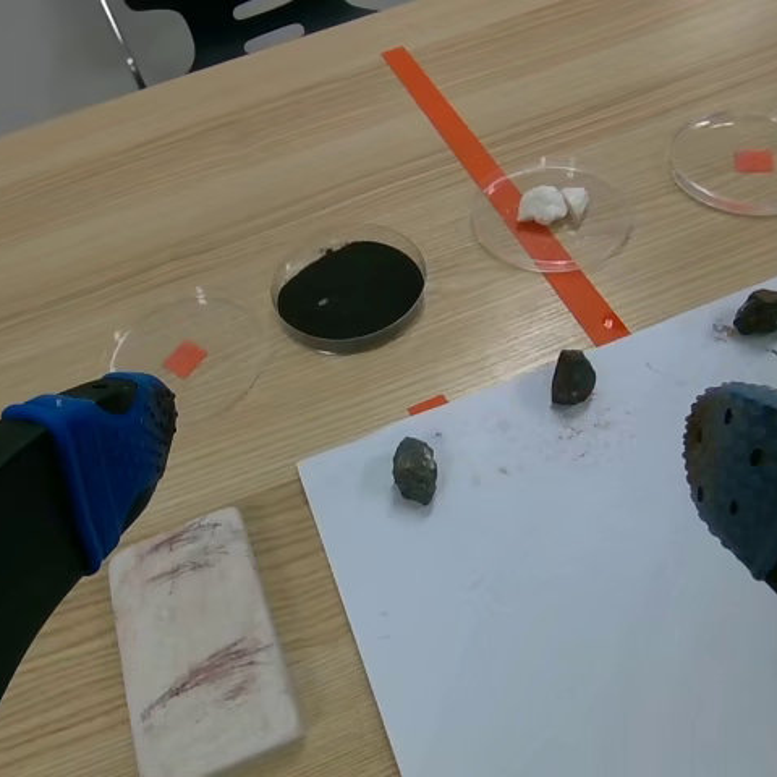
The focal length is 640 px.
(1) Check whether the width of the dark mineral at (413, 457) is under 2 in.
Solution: Yes
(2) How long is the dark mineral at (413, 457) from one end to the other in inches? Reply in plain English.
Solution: 1.1 in.
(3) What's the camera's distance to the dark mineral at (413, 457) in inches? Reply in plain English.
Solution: Approximately 11.0 in.
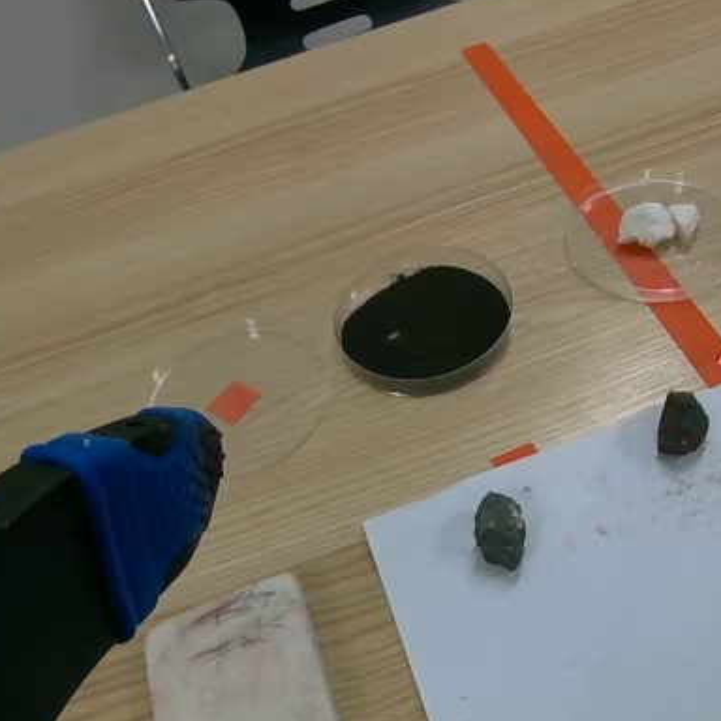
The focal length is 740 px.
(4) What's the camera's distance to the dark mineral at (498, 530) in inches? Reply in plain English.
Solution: Approximately 11.0 in.
